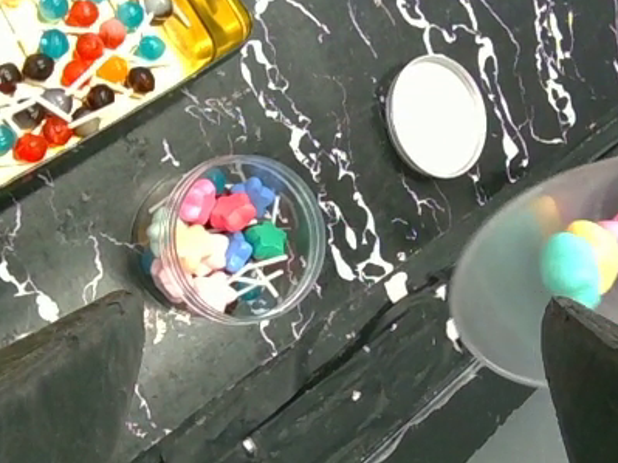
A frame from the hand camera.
Q: The jar @ (321, 242) and the spot at (347, 459): which is further from the camera? Answer in a sentence.
A: Of the jar @ (321, 242) and the spot at (347, 459), the one farther from the camera is the spot at (347, 459).
Q: The spot at (493, 154) and the spot at (212, 73): which is further from the camera? Answer in a sentence.
A: Of the spot at (493, 154) and the spot at (212, 73), the one farther from the camera is the spot at (493, 154).
Q: The spot at (127, 384) and the spot at (260, 177): which is further from the camera? Answer in a sentence.
A: Of the spot at (127, 384) and the spot at (260, 177), the one farther from the camera is the spot at (260, 177).
Q: The spot at (132, 273) and the spot at (400, 183): which is further from the camera? Answer in a sentence.
A: Of the spot at (132, 273) and the spot at (400, 183), the one farther from the camera is the spot at (400, 183).
Q: So how far is the jar @ (321, 242) from the spot at (260, 177)? (Unit: m) Answer in a sentence.
A: The actual distance between the jar @ (321, 242) and the spot at (260, 177) is close to 0.047 m.
